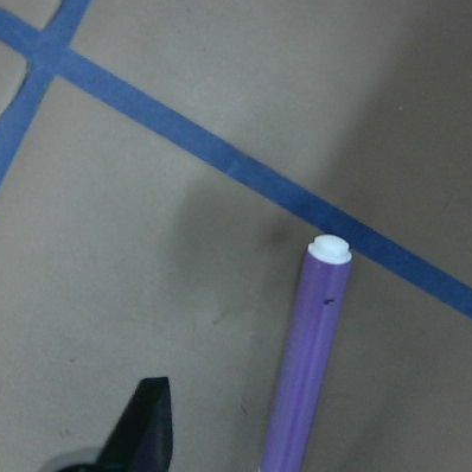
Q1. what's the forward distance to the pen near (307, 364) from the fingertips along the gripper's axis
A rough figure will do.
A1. Roughly 3 centimeters.

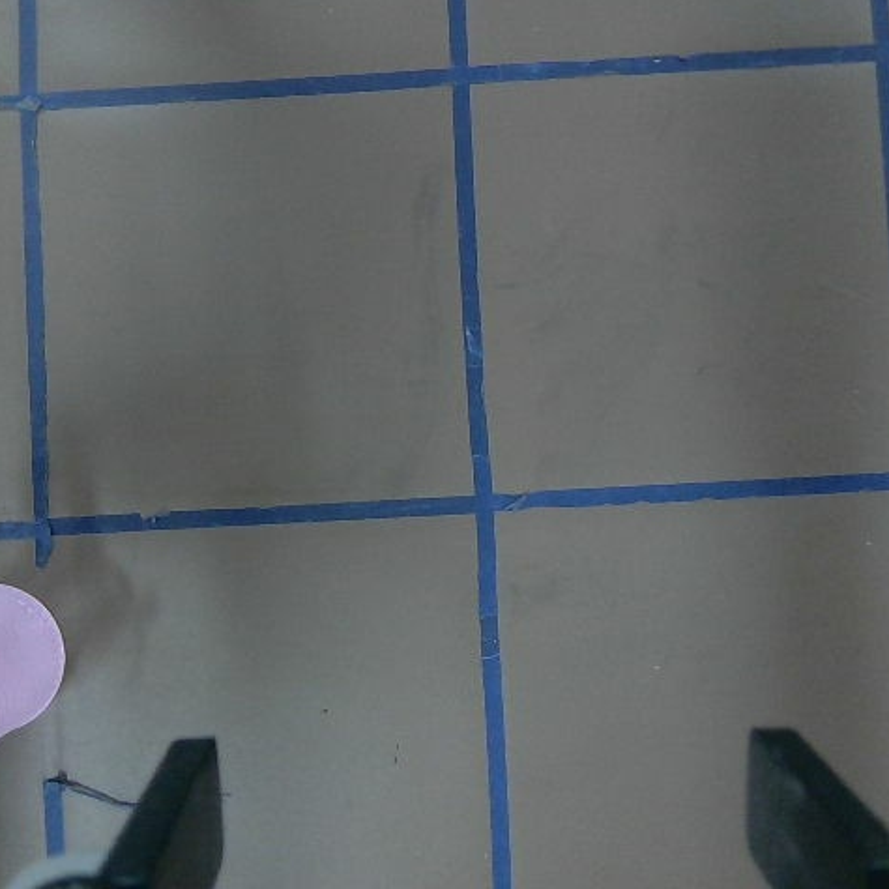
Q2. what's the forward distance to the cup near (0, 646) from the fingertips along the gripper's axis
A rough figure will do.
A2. Roughly 25 centimeters.

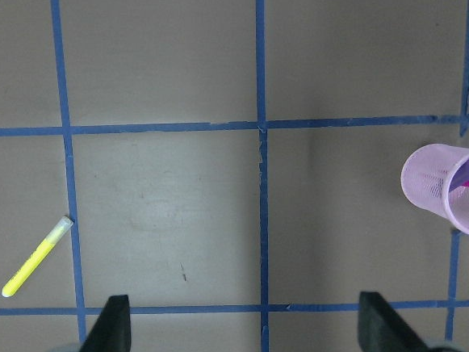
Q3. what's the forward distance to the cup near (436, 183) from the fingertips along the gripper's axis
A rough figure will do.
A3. Roughly 23 centimeters.

